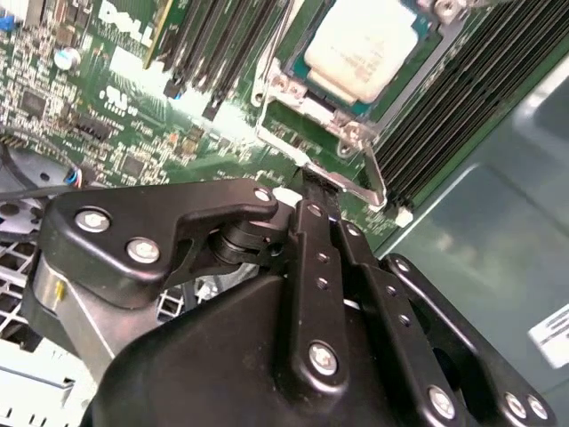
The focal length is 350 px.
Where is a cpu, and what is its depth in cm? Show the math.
Position in the image: (360, 45)
Edges: (321, 20), (395, 74)
Span in the image = √((395 - 321)² + (74 - 20)²) = 92 px
Physical span ≈ 4.4 cm
Distance = focal length · physical span / span in the image = 350 · 4.4 / 92 = 16.7 cm
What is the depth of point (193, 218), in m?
0.089
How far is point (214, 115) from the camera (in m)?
0.191
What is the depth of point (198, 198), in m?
0.096
